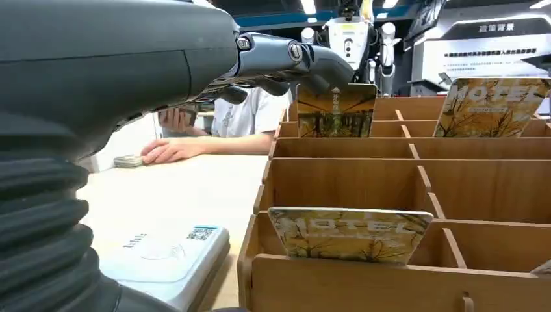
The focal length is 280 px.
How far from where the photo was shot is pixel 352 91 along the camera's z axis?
16.8 centimetres

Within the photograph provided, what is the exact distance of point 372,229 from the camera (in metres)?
0.089

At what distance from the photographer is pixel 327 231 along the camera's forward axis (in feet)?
0.314

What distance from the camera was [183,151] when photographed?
0.603 metres

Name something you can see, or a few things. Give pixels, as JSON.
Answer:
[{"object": "white card sensor", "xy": [166, 257]}]

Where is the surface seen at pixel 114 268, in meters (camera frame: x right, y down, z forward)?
(-0.100, 0.070, 0.176)

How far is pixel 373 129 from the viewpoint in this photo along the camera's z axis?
0.200 m

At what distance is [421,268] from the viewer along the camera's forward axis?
4.32 inches

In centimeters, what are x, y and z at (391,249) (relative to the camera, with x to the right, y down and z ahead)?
(4.2, 3.3, 10.1)

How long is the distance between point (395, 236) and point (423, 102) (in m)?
0.160

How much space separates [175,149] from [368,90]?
0.498 meters

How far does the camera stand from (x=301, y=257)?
0.119 m

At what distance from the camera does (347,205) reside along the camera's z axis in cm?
17.6
